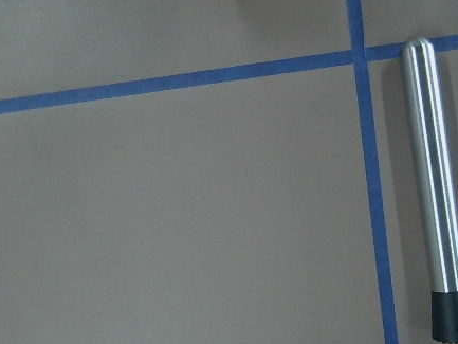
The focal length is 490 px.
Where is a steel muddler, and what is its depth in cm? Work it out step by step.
Location: (439, 196)
Opposite edges: (410, 40), (456, 343)
Span in the image = √((456 - 410)² + (343 - 40)²) = 306 px
Actual span ≈ 21.2 cm
Distance = focal length · actual span / span in the image = 490 · 21.2 / 306 = 33.9 cm
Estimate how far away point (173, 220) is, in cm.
36.7
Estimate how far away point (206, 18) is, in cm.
35.1
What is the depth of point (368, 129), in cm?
35.2
